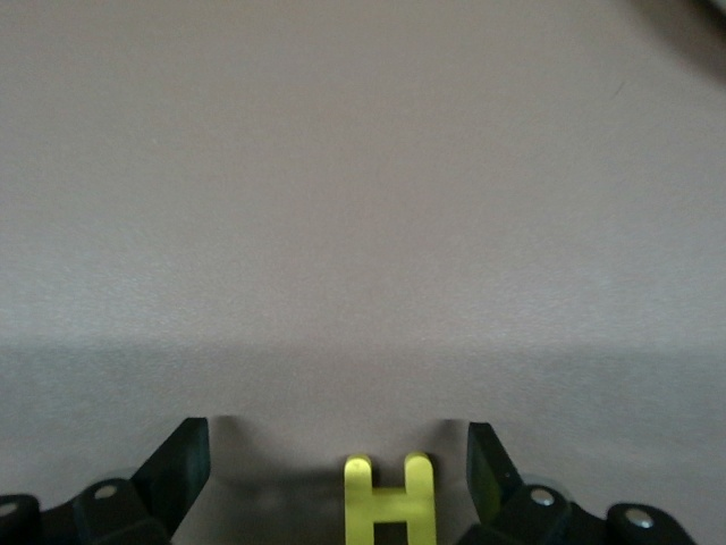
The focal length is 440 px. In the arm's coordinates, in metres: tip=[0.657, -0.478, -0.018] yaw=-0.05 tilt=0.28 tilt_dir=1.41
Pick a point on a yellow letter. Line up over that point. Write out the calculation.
Yellow letter: pixel (369, 505)
Where the gripper would land: (338, 443)
Error right in the picture ≈ 0.010 m
Error up in the picture ≈ -0.017 m
Picture right, in the arm's axes = (cos(yaw), sin(yaw)) = (cos(-0.05), sin(-0.05)) = (0.999, -0.050)
Picture up, in the arm's axes = (-sin(yaw), cos(yaw)) = (0.050, 0.999)
Move = error right × picture right + error up × picture up = 0.010 × (0.999, -0.050) + (-0.017) × (0.050, 0.999) = (0.009, -0.017) m
Goal = tip + move = (0.657, -0.478) + (0.009, -0.017) = (0.666, -0.495) m
Length of the move = √(0.009² + (-0.017)²) = 0.019 m
Lined up to begin with (within 0.02 m)? 0.019 < 0.02, so yes
